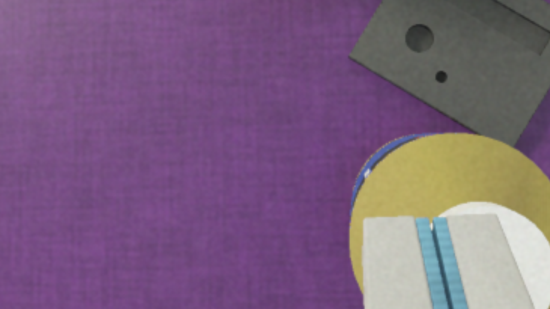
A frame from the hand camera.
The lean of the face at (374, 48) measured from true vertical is 90°.
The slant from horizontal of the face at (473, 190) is 62°.
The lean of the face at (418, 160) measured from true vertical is 28°.
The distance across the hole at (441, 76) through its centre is 0.5 centimetres.
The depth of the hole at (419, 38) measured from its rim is 0.8 centimetres.
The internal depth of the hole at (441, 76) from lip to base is 0.9 centimetres.
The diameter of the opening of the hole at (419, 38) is 1.2 centimetres.
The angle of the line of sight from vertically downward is 6°.
